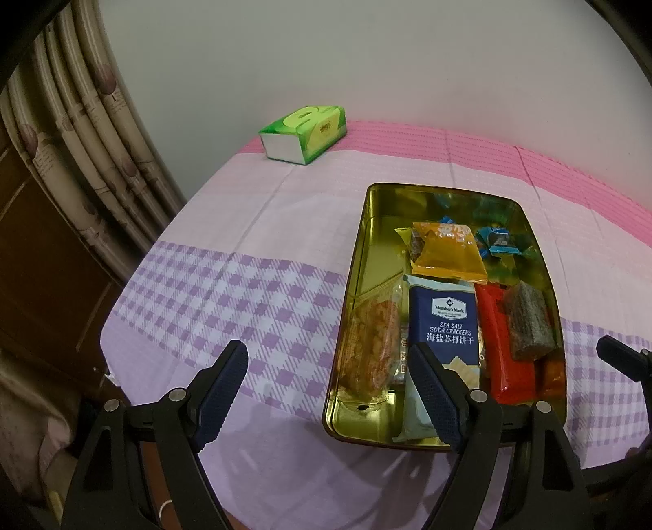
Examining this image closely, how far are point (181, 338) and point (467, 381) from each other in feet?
0.876

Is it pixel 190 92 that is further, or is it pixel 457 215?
pixel 190 92

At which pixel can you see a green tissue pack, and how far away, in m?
(304, 133), 0.343 m

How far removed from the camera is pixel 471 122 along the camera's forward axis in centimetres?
37.3

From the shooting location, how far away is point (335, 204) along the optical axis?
0.311m

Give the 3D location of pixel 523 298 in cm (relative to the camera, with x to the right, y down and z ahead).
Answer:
(15.8, 1.8, 15.6)

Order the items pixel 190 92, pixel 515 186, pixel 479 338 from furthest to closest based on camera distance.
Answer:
pixel 190 92 → pixel 515 186 → pixel 479 338

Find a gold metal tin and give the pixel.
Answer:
(359, 261)

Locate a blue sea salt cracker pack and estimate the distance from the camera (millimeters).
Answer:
(442, 326), 162 millimeters

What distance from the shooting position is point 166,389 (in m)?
0.198

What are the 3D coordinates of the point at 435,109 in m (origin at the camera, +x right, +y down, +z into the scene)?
(0.218, -0.333, 0.385)

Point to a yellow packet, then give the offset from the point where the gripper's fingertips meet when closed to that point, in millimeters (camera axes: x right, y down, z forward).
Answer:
(446, 253), offset (102, -54, 65)

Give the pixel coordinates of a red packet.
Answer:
(505, 359)

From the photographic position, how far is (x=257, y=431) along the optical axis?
0.550 feet

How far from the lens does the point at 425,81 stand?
347 millimetres

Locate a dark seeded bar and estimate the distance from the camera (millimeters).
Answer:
(528,322), 143 millimeters

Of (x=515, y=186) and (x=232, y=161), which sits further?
(x=232, y=161)

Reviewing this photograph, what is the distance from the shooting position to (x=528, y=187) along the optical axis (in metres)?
0.290

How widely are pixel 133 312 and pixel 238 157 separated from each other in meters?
0.355

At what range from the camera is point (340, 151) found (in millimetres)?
395

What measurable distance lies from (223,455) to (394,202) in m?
0.299

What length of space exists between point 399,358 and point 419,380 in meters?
0.067

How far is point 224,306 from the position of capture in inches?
9.68
